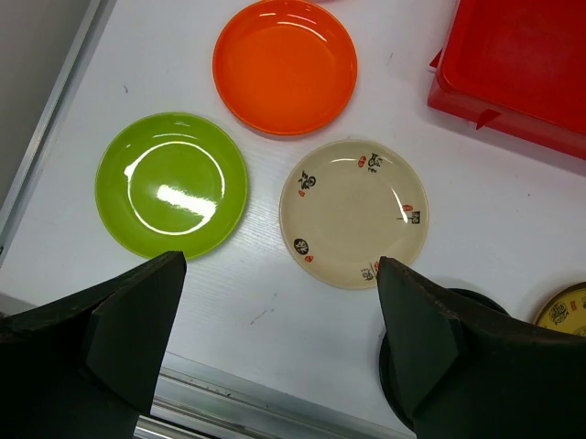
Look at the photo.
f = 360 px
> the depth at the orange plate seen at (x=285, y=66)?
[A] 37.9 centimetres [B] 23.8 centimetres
[A]
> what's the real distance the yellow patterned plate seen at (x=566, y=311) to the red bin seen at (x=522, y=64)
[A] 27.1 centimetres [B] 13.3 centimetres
[A]
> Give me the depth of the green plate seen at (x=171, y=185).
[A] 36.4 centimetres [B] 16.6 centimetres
[A]
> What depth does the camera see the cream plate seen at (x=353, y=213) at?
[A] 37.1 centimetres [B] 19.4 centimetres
[A]
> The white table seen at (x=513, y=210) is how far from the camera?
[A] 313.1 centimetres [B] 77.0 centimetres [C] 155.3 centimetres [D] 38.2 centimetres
[D]
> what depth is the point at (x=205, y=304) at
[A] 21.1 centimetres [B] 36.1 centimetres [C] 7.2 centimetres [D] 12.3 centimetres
[B]
